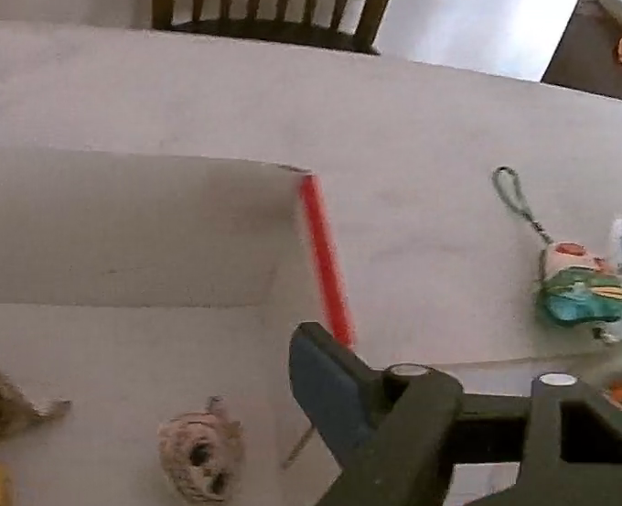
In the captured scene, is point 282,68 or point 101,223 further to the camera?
point 282,68

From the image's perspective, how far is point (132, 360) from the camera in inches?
13.38

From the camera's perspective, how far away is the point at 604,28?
2.612 meters

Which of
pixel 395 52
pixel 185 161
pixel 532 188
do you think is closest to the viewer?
pixel 185 161

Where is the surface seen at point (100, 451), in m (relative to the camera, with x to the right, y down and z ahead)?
(-0.095, 0.096, 0.305)

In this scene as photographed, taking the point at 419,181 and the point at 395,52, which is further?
the point at 395,52

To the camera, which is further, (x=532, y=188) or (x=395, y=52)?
(x=395, y=52)

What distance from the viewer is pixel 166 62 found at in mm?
502

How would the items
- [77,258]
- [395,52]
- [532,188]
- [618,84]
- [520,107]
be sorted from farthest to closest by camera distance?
[618,84] → [395,52] → [520,107] → [532,188] → [77,258]

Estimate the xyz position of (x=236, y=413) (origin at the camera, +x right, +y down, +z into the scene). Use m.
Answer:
(-0.035, 0.080, 0.338)

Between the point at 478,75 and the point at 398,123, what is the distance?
133 mm

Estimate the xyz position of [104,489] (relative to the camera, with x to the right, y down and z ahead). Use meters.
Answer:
(-0.090, 0.112, 0.294)

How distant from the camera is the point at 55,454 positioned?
29.7cm

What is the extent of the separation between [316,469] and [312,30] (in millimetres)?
1022

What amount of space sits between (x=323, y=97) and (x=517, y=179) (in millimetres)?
167

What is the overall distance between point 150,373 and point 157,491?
0.064 m

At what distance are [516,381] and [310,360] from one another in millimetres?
304

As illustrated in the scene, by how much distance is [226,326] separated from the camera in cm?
36.8

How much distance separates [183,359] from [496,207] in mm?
265

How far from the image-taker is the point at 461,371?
39.6cm

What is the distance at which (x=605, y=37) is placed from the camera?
2560 mm

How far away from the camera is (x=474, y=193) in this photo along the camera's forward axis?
50.1 cm

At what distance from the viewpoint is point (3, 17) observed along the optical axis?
110.3 centimetres
